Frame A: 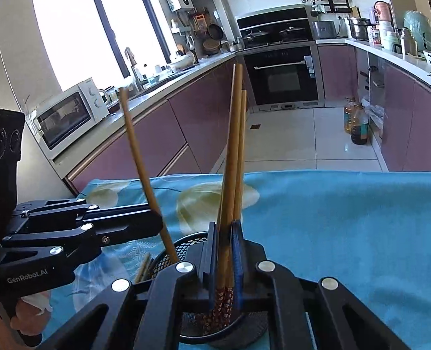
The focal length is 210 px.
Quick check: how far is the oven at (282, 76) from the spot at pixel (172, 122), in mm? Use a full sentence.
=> The distance from the oven at (282, 76) to the spot at pixel (172, 122) is 1509mm.
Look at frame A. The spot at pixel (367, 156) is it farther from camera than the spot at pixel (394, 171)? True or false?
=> true
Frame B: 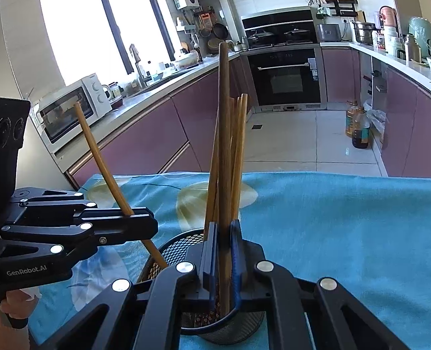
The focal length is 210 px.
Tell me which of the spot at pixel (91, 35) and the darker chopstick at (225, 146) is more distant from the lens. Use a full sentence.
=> Between the darker chopstick at (225, 146) and the spot at pixel (91, 35), the one that lies farther from the camera is the spot at pixel (91, 35).
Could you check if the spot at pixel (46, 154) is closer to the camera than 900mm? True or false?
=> true
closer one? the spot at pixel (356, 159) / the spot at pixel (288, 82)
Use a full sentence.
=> For the spot at pixel (356, 159) versus the spot at pixel (288, 82), closer to the camera is the spot at pixel (356, 159).
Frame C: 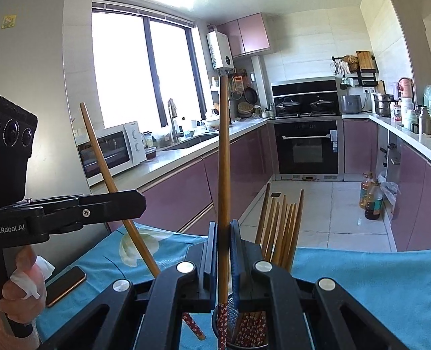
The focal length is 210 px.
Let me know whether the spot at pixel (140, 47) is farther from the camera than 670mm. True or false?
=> true
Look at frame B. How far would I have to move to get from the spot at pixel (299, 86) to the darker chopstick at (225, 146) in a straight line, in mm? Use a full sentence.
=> The vector from the spot at pixel (299, 86) to the darker chopstick at (225, 146) has a length of 2280mm.
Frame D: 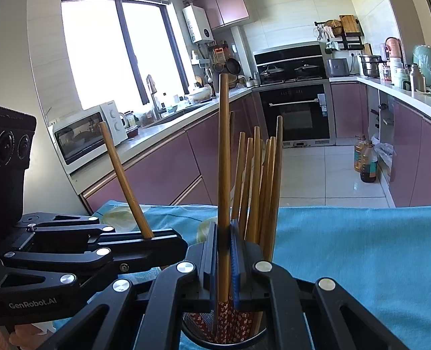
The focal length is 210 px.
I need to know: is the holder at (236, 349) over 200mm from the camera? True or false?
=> false
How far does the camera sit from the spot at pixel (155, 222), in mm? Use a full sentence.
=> The camera's distance to the spot at pixel (155, 222) comes out to 406mm.
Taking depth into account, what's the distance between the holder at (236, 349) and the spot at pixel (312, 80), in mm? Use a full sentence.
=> The actual distance between the holder at (236, 349) and the spot at pixel (312, 80) is close to 2297mm.
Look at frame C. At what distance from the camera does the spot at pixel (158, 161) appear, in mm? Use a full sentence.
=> The z-distance from the camera to the spot at pixel (158, 161) is 1125mm.
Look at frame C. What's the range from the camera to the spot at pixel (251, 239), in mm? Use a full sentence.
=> Looking through the camera, the spot at pixel (251, 239) is about 1570mm away.
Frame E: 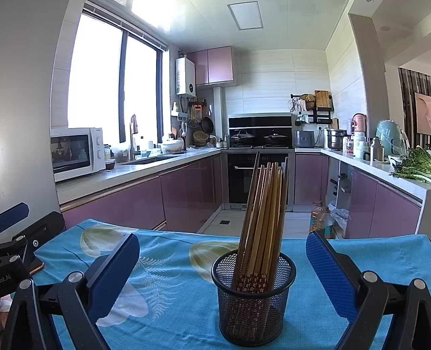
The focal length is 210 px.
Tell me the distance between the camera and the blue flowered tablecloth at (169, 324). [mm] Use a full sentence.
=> Judging by eye, the blue flowered tablecloth at (169, 324) is 214mm from the camera.
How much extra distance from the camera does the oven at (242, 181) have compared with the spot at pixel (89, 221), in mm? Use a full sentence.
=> Relative to the spot at pixel (89, 221), the oven at (242, 181) is further back by 2007mm.
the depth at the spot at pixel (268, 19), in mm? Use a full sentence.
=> From where the picture was taken, the spot at pixel (268, 19) is about 1747mm away.
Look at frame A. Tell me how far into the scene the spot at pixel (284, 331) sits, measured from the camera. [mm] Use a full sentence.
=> Looking through the camera, the spot at pixel (284, 331) is about 44mm away.
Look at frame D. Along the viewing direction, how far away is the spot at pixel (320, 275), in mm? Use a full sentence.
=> The spot at pixel (320, 275) appears at a camera distance of 209mm.
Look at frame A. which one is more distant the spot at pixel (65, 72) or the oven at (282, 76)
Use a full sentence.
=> Between the spot at pixel (65, 72) and the oven at (282, 76), the greater distance from the camera belongs to the oven at (282, 76).
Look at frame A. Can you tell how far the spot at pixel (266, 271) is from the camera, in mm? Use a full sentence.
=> The range from the camera to the spot at pixel (266, 271) is 74mm.
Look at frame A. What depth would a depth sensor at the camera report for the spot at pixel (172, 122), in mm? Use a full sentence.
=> The spot at pixel (172, 122) has a depth from the camera of 1147mm.
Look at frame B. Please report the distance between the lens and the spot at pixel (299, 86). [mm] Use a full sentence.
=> The spot at pixel (299, 86) lies at roughly 1991mm from the camera.
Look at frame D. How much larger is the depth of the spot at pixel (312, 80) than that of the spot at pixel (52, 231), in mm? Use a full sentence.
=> The depth gap between the spot at pixel (52, 231) and the farther spot at pixel (312, 80) is 1731mm.
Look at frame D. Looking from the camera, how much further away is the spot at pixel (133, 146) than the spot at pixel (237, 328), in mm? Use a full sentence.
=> Taking the spot at pixel (237, 328) as the reference, the spot at pixel (133, 146) is farther away by 731mm.
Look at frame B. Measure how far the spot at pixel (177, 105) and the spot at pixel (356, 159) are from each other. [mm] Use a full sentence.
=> The Euclidean distance from the spot at pixel (177, 105) to the spot at pixel (356, 159) measures 1335mm.
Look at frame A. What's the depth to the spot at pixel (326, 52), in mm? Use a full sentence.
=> The range from the camera to the spot at pixel (326, 52) is 1592mm.
